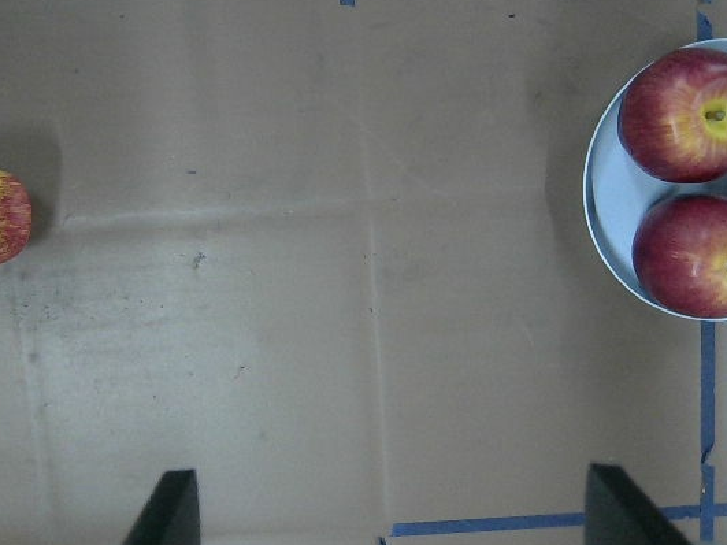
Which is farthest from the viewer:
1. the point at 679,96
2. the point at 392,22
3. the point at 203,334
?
the point at 203,334

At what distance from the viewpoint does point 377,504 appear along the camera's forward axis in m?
0.474

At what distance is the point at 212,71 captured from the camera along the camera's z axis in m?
0.425

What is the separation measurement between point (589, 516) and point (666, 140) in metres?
0.290

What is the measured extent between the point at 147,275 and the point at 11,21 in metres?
0.194

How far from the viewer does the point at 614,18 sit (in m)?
0.427

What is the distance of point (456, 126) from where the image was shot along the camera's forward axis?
435 millimetres

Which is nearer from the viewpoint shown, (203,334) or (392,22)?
(392,22)

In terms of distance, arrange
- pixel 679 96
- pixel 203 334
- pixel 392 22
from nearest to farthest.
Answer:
pixel 679 96 < pixel 392 22 < pixel 203 334

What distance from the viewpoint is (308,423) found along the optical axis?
0.464 metres

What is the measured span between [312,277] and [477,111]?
16.1 centimetres

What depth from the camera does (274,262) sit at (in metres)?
0.445

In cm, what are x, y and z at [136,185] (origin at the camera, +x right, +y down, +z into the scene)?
(-15.8, -6.0, 43.5)

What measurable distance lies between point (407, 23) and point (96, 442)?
37.0 cm

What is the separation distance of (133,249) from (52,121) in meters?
0.103

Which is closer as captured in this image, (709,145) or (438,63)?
(709,145)

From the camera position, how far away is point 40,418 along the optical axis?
1.500 feet

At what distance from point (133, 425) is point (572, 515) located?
33.0 centimetres

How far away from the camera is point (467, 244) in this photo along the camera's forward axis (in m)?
0.447

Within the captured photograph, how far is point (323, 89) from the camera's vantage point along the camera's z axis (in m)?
0.429

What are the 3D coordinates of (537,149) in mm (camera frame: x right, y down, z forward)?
(119, -84, 439)

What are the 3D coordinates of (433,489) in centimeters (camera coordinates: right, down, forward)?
(5.1, 15.9, 47.4)

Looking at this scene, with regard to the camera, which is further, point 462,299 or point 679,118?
point 462,299
